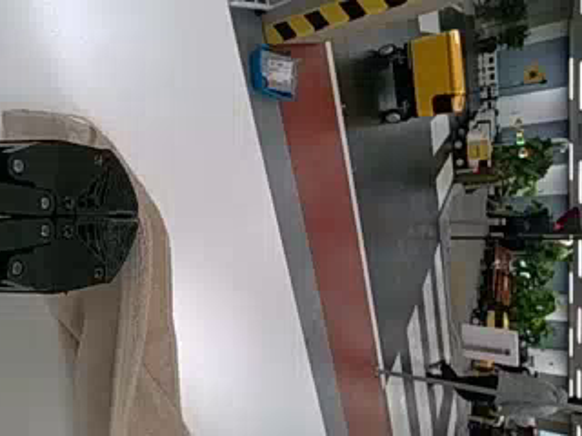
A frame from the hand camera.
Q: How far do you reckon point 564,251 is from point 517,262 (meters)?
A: They're about 1.242 m apart.
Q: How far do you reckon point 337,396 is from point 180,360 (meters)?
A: They're about 2.717 m apart.
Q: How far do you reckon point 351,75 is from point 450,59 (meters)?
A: They're about 0.960 m apart.
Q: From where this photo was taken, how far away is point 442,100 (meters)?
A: The depth is 3.753 m.
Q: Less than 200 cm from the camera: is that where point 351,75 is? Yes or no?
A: no
